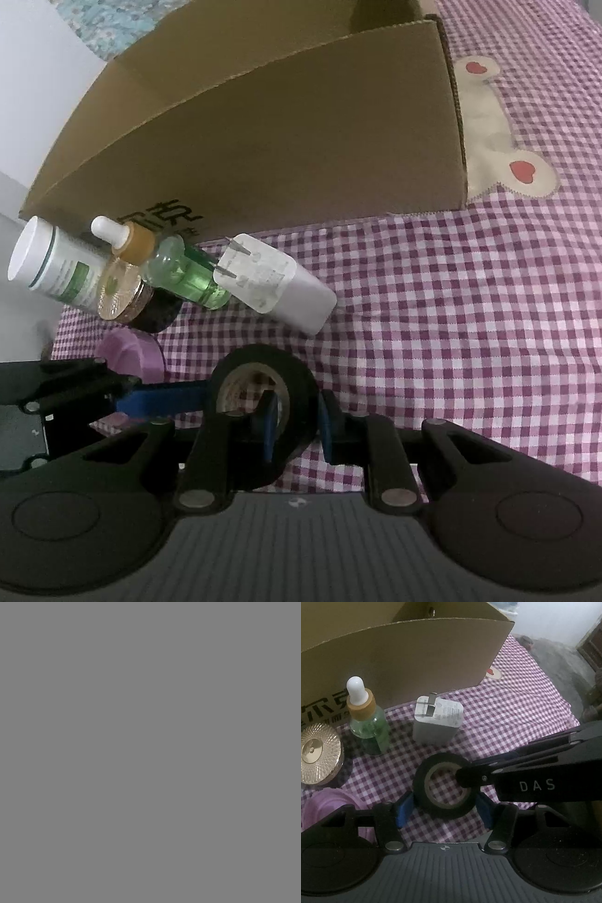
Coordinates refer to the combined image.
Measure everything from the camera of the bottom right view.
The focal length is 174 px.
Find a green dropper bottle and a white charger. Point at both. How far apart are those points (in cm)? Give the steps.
Green dropper bottle: pixel (369, 727), depth ≈ 11.7 cm
White charger: pixel (436, 725), depth ≈ 14.3 cm
Offset across the image ≈ 4.8 cm
Depth offset = 14.3 - 11.7 = 2.6 cm
Total distance = √(offset across the image² + depth offset²) = √(4.8² + 2.6²) = 5.5 cm
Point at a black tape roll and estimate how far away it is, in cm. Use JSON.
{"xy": [422, 787], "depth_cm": 15.5}
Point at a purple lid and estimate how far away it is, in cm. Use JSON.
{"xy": [327, 808], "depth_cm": 13.3}
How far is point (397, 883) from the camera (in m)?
0.040
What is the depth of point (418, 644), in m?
0.118
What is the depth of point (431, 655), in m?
0.139
